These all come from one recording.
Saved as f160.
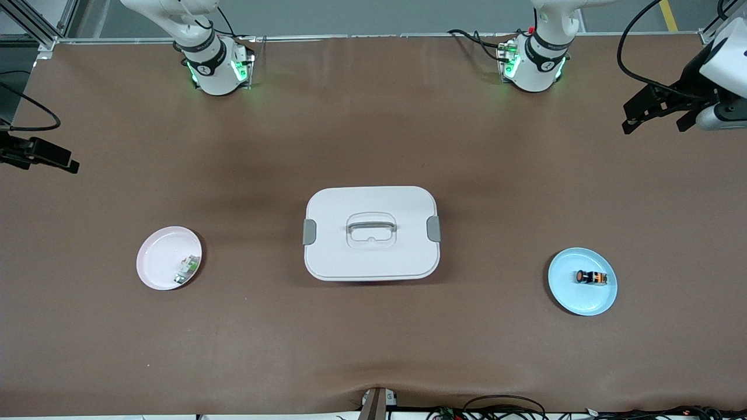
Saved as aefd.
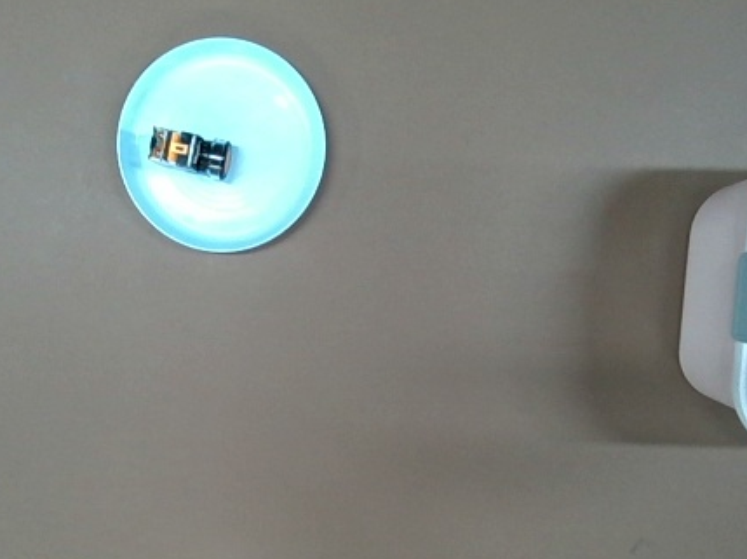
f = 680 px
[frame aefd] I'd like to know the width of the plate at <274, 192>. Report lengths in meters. 0.186 m
